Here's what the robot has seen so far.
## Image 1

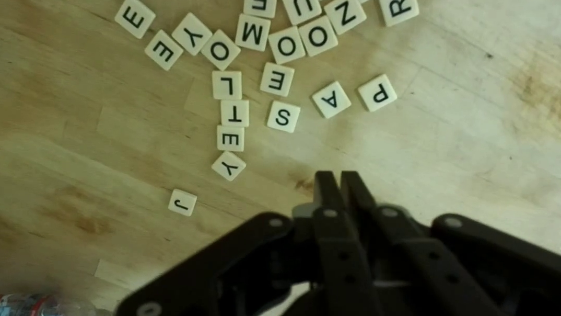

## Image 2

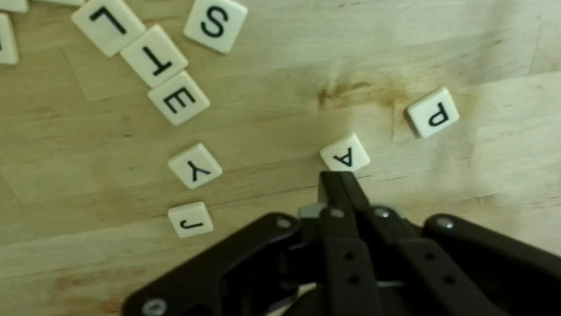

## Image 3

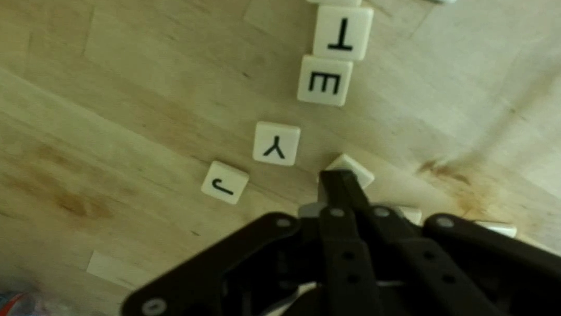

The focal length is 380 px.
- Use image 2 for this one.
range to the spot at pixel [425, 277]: 0.09 m.
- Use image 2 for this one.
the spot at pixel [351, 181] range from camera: 0.16 m.
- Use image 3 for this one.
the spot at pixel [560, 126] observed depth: 0.15 m.
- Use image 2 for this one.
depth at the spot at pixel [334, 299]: 0.08 m.
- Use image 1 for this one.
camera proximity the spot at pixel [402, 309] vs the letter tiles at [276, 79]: The spot at pixel [402, 309].
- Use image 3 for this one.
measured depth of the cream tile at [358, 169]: 0.17 m.
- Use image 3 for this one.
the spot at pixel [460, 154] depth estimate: 0.17 m.
